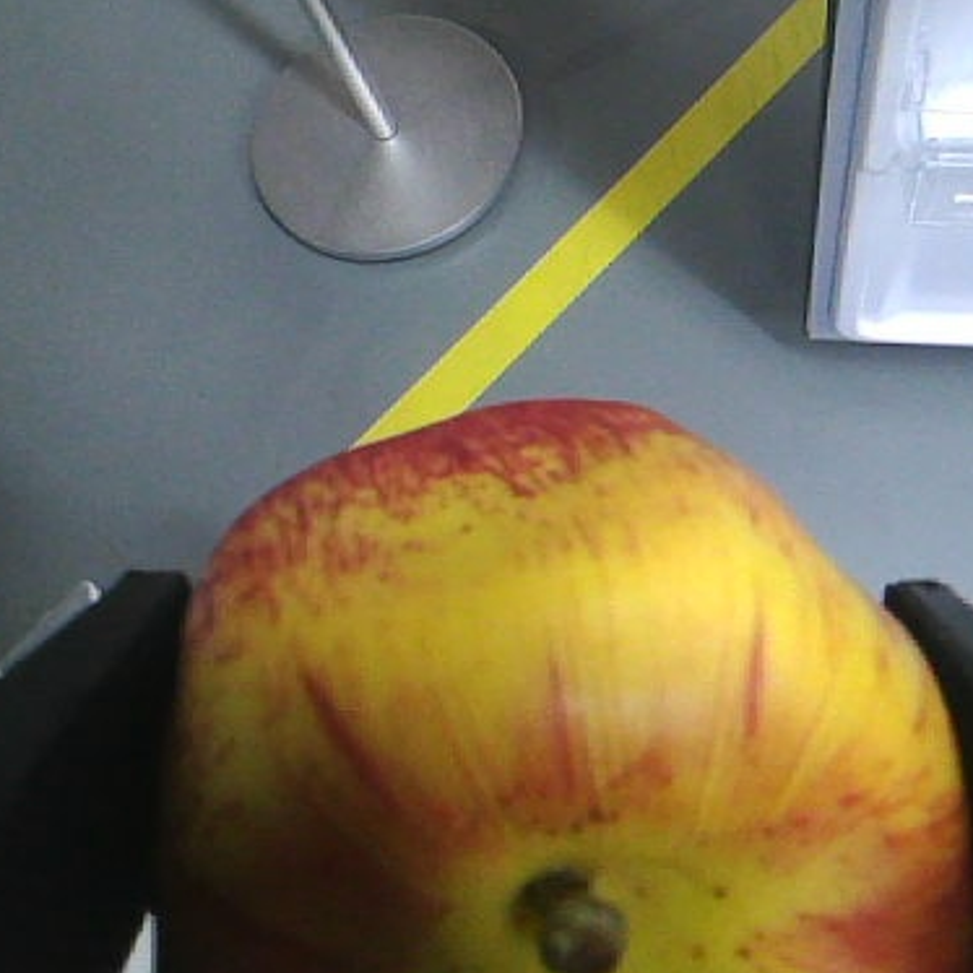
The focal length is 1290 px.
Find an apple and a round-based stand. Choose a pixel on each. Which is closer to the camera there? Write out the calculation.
Apple: pixel (550, 734), depth: about 8.7 cm
Round-based stand: pixel (357, 196), depth: about 125.6 cm
Compare the depths: 8.7 < 125.6
Answer: apple
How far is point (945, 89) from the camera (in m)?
0.678
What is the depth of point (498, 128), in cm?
126.5
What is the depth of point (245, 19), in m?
1.418
